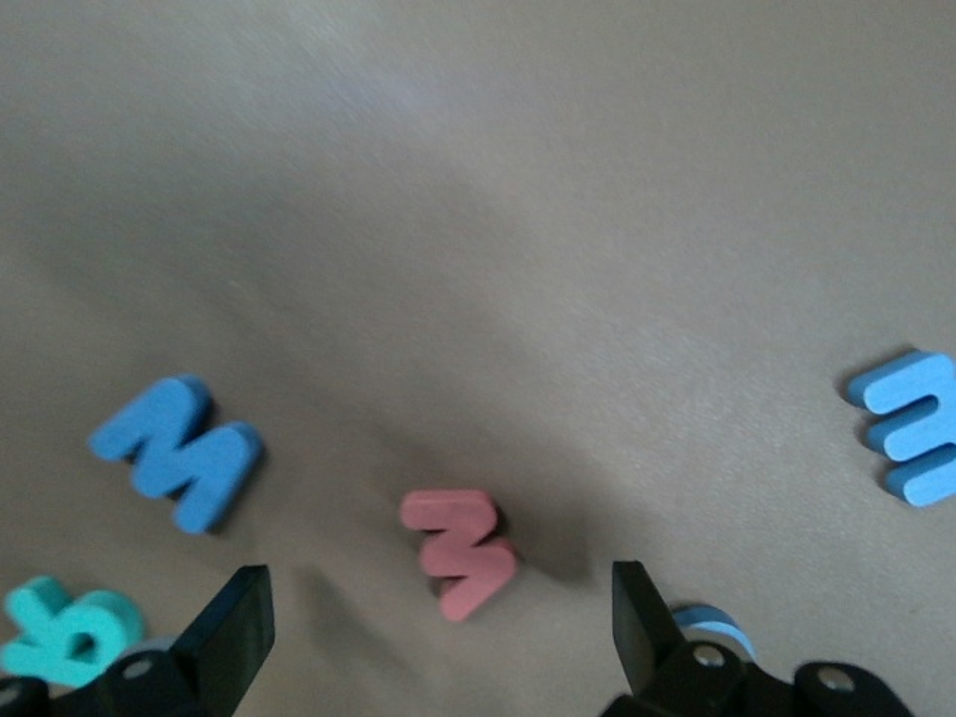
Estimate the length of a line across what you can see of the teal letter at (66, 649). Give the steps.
True size ~ 2.4 cm
Endpoints: (59, 684), (78, 598)
Size in pixels = sqrt((78 - 59)**2 + (684 - 598)**2) = 88 px
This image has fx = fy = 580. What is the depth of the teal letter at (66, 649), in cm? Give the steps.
Distance from the camera = focal length * true size / size in pixels = 580 * 2.4 / 88 = 15.8 cm
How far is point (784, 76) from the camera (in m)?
0.148
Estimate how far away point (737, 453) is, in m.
0.157
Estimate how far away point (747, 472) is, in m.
0.158
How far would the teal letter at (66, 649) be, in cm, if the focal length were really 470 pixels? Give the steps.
Distance from the camera = focal length * true size / size in pixels = 470 * 2.4 / 88 = 12.8 cm
